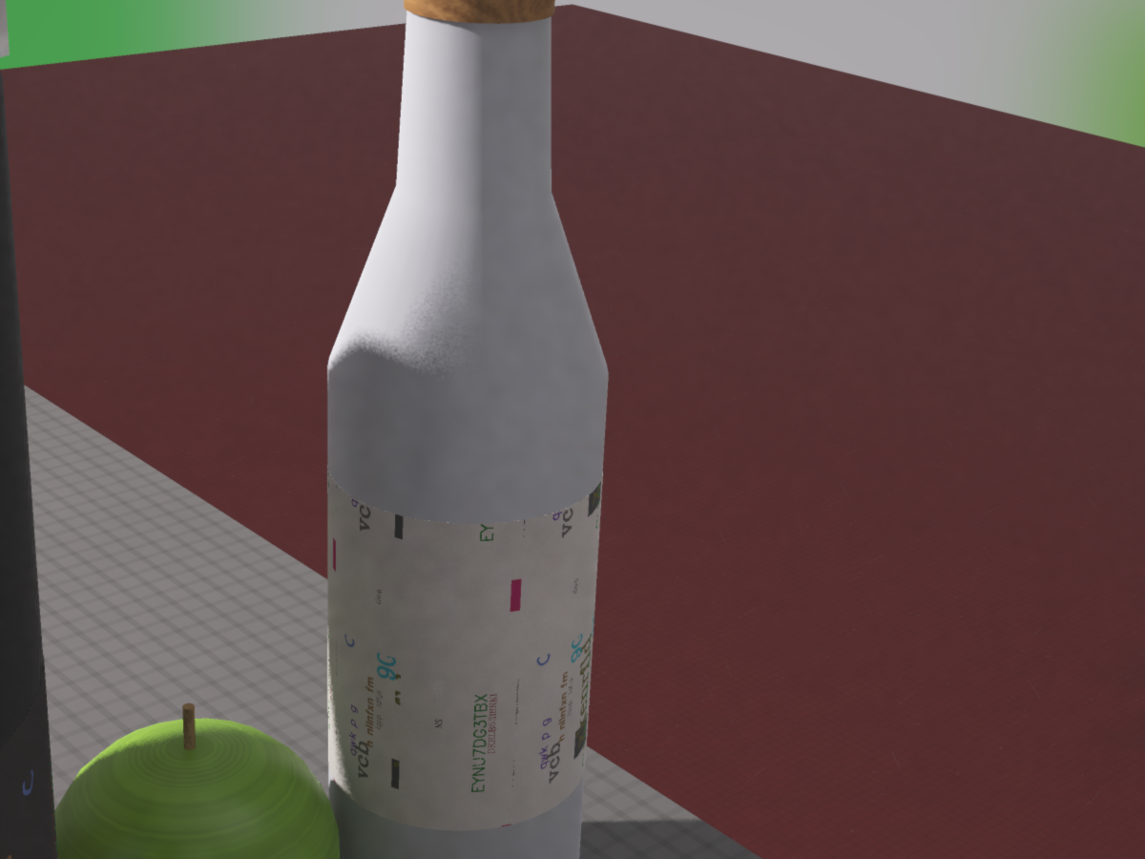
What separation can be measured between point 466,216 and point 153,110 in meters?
4.61

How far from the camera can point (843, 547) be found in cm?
265.3

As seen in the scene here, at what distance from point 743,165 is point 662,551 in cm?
213.6

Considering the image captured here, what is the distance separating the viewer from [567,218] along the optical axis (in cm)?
408.4

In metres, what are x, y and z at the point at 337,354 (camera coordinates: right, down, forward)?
(-0.049, -0.016, 0.393)

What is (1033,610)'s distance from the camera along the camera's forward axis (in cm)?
250.6

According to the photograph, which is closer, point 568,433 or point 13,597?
point 13,597

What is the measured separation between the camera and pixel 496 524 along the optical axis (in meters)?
0.39

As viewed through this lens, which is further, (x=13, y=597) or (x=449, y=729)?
(x=449, y=729)

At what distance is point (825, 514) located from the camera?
2750mm

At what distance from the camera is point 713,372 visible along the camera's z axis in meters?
3.26

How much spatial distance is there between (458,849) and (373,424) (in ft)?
0.33

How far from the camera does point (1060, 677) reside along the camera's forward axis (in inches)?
92.29

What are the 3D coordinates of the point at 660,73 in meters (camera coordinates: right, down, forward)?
(0.258, -1.038, 5.487)

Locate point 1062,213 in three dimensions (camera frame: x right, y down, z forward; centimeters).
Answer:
(112.5, -49.6, 431.4)

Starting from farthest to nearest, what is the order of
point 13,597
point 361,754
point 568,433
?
point 361,754
point 568,433
point 13,597

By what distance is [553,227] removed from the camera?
0.38 meters

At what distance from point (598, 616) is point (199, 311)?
1.30 meters

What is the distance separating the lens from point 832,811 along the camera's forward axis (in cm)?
204.9

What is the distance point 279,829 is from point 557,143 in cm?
435.5

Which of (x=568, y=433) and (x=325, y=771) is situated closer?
(x=568, y=433)

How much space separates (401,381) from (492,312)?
0.91 inches

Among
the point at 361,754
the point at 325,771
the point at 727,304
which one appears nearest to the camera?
the point at 361,754
